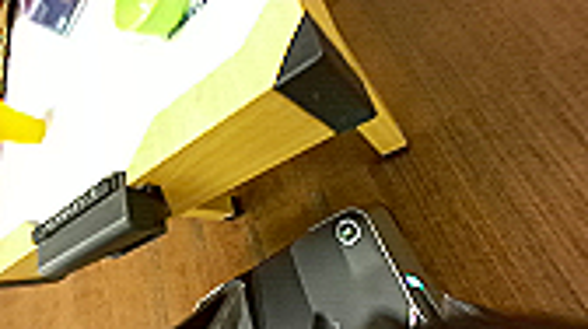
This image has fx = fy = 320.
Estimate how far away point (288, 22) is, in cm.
28.1
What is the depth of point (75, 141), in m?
0.484
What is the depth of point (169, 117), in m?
0.363
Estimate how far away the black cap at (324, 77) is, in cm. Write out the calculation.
True size ≈ 5.3 cm
Edge pixels: (296, 100), (342, 63)
Apparent size = sqrt((342 - 296)^2 + (100 - 63)^2) = 59 px
Depth = focal length * true size / apparent size = 320 * 5.3 / 59 = 28.7 cm
